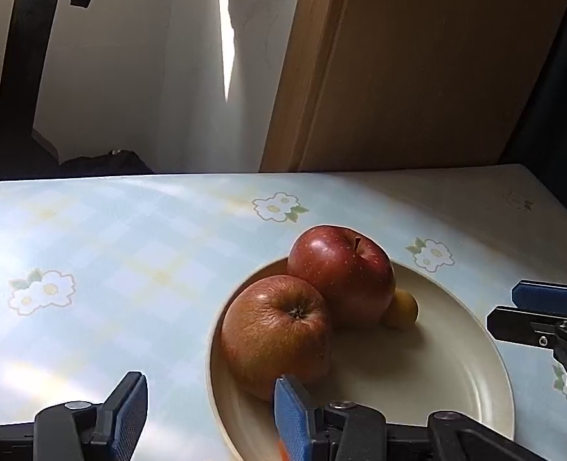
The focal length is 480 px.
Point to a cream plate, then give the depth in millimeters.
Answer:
(443, 382), 298 millimeters

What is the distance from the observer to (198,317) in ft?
0.98

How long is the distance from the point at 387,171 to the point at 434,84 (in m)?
0.11

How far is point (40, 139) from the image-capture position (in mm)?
723

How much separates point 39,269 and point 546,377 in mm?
388

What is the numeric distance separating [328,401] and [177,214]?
0.608 ft

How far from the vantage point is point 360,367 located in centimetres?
29.3

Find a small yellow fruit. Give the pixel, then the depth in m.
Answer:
(401, 309), 0.314 m

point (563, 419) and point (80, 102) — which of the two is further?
point (80, 102)

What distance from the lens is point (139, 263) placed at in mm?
320

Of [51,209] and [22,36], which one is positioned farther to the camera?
[22,36]

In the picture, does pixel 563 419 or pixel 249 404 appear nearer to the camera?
pixel 249 404

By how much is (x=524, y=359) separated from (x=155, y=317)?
28.2cm

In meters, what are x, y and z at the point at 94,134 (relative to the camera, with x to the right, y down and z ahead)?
(-0.419, -0.223, 1.011)

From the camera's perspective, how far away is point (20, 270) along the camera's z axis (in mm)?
289

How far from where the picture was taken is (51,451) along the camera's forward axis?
72 millimetres

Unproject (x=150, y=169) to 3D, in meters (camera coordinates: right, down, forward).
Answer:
(-0.305, -0.145, 1.084)

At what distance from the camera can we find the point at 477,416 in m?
0.28

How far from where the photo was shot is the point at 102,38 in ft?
2.87
